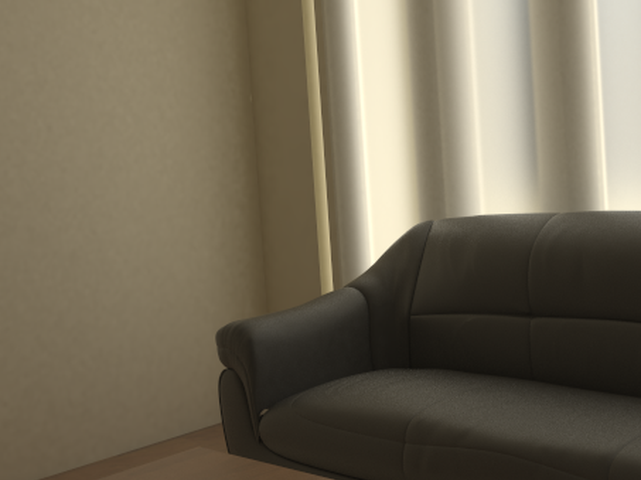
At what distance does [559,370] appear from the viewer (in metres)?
3.76

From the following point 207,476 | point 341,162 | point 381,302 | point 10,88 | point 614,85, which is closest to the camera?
point 207,476

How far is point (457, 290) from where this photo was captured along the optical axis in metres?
4.05

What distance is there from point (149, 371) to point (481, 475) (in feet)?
6.87

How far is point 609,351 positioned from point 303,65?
1996 mm

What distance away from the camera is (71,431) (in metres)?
4.81

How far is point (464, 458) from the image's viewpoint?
3.29 m

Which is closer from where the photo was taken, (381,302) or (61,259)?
(381,302)

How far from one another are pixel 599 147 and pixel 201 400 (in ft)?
6.70

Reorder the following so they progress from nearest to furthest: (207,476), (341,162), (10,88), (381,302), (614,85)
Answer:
1. (207,476)
2. (614,85)
3. (381,302)
4. (10,88)
5. (341,162)

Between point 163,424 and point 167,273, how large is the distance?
595 mm

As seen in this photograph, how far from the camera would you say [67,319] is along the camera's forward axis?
188 inches

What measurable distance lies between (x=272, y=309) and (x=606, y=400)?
7.31ft

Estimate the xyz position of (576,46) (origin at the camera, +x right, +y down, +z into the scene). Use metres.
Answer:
(0.85, -0.64, 4.09)

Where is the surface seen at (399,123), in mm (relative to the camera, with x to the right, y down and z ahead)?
(299, -438, 4708)

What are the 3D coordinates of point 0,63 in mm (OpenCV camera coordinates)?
(-1138, -633, 4523)

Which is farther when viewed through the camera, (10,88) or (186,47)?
(186,47)

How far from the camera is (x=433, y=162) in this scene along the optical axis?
182 inches

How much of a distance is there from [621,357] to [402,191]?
54.4 inches

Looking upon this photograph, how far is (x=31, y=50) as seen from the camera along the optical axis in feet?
15.1

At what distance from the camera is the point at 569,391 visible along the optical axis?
11.7 feet

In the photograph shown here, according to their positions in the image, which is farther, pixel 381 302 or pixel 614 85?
pixel 381 302

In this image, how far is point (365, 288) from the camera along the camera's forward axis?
429 centimetres
